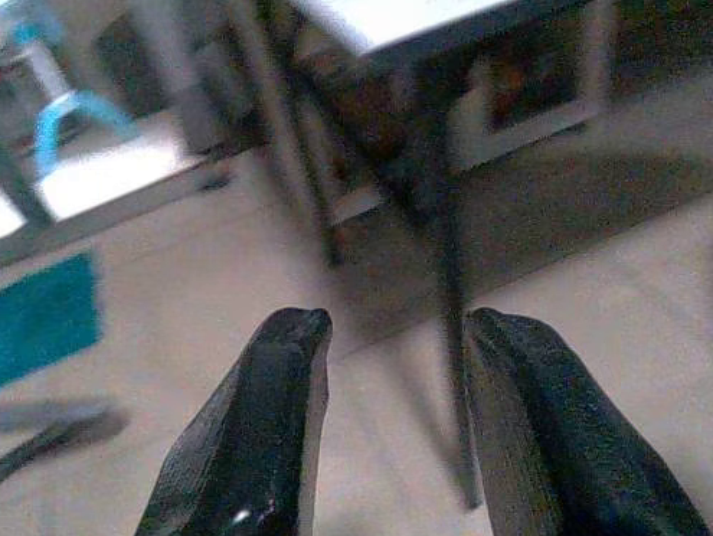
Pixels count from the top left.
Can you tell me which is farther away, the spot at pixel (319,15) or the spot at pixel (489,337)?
spot at pixel (319,15)
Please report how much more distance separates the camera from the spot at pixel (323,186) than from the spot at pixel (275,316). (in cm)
97.5
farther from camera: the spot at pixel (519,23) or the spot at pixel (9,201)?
spot at pixel (9,201)
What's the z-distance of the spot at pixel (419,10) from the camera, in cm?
33.5
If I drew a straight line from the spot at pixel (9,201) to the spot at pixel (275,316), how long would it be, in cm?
141.7
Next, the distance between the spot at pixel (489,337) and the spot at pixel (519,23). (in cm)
29.2
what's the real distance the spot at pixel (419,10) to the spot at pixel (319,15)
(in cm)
7.3
